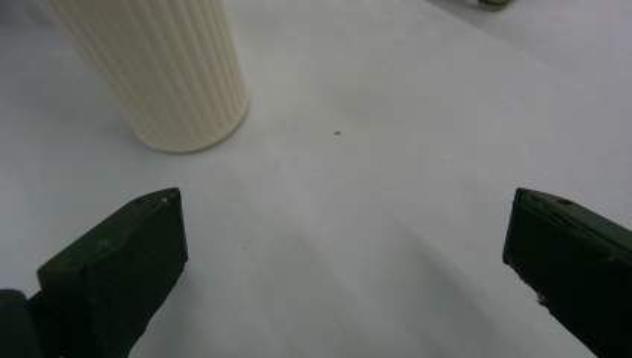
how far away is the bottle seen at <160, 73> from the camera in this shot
0.111 m
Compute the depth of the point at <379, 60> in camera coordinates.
0.175 m
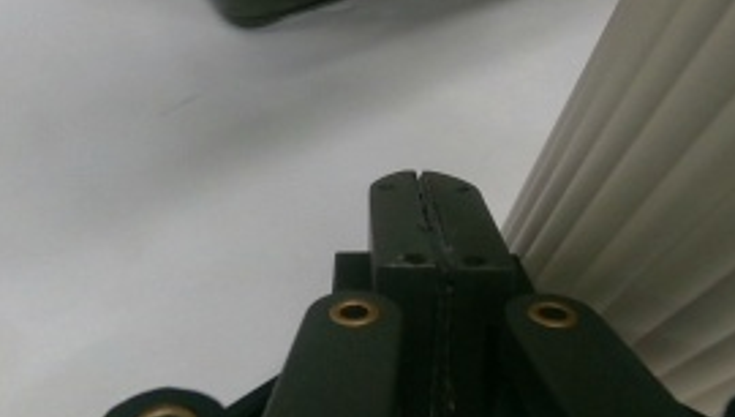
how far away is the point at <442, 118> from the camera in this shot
0.152 m
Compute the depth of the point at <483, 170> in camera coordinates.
0.144 m
